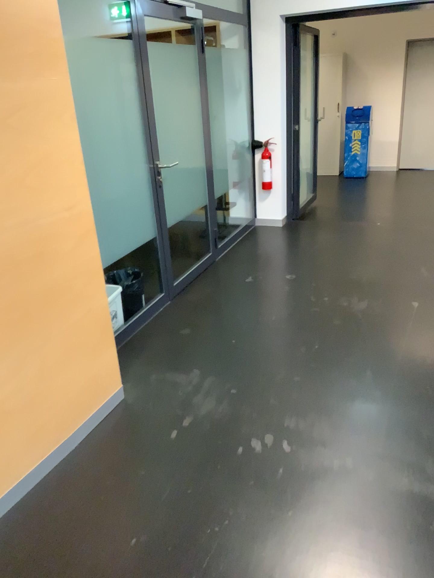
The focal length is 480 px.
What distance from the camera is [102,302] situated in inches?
91.4

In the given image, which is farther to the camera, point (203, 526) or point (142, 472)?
point (142, 472)

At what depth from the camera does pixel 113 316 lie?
3.15m

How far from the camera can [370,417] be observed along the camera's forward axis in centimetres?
225

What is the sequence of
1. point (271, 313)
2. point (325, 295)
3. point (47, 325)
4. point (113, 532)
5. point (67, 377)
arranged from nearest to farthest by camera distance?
point (113, 532) → point (47, 325) → point (67, 377) → point (271, 313) → point (325, 295)

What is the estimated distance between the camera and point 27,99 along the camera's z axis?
1745 millimetres

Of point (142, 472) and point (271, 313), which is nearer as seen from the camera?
point (142, 472)

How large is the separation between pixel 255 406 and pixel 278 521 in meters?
0.71

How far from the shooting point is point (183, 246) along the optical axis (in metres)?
4.09

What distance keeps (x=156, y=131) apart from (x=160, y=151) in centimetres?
14

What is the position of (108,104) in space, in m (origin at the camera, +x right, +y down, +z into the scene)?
(-0.63, -1.04, 2.81)

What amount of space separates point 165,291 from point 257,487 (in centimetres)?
189

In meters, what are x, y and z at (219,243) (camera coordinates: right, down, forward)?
(0.03, -0.37, 4.59)

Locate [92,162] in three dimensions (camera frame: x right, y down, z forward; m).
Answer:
(-0.69, -0.67, 2.71)

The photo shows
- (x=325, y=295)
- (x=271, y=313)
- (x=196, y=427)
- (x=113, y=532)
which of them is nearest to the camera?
(x=113, y=532)

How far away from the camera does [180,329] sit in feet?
10.5

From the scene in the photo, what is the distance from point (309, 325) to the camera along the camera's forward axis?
3.15m

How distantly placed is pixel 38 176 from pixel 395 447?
184cm

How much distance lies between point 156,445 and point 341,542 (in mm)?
889

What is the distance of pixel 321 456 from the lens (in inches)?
80.6

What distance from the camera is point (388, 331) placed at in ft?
9.82

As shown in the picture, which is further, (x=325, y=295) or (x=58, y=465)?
(x=325, y=295)

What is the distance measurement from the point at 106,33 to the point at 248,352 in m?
1.99
